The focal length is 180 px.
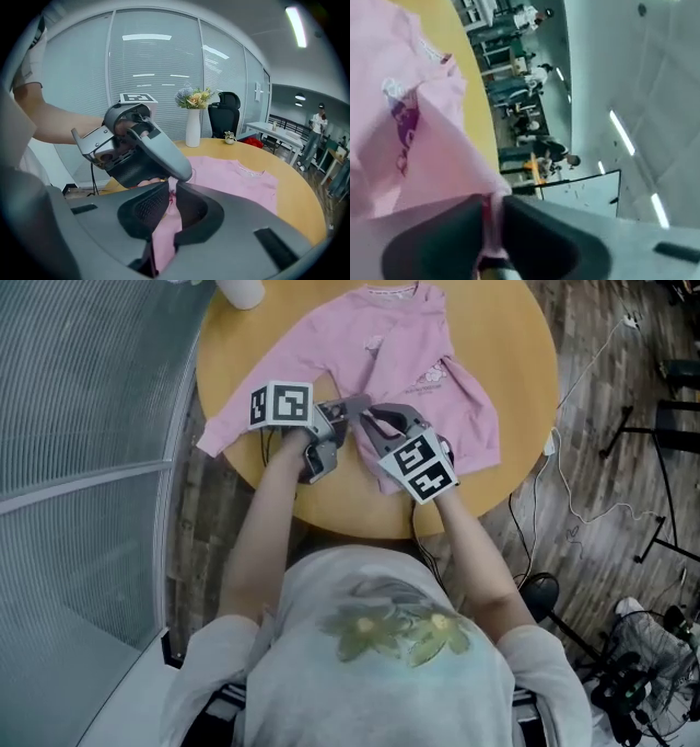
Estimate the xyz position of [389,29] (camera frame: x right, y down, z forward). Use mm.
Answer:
(-204, -164, 183)

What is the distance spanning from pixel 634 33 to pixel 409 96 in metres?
4.499

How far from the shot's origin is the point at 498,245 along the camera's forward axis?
109mm

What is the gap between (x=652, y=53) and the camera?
2.939 meters

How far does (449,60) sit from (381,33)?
0.195 m

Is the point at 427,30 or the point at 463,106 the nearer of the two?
the point at 427,30

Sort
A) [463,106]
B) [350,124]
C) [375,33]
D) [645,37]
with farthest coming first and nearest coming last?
[645,37], [463,106], [375,33], [350,124]

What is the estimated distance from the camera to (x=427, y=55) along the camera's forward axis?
294mm

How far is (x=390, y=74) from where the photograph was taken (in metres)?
0.193

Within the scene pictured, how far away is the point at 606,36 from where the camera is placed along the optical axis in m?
3.575

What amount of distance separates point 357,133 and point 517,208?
0.181 metres

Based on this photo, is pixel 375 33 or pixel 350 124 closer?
pixel 350 124

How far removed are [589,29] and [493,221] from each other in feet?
14.584

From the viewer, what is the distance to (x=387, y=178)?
0.565 ft

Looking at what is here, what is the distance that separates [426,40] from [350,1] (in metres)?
0.201

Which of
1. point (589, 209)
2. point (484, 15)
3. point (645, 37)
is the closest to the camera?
point (484, 15)

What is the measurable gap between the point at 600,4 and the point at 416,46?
4.165 meters

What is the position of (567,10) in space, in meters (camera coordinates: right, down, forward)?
(1.009, -2.666, 3.119)

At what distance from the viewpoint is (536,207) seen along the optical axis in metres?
0.096

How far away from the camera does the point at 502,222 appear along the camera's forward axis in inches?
4.18

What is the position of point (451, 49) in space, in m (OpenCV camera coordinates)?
(-0.214, -0.269, 0.447)

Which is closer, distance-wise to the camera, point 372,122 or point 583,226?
point 583,226

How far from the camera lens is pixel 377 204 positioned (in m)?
0.151
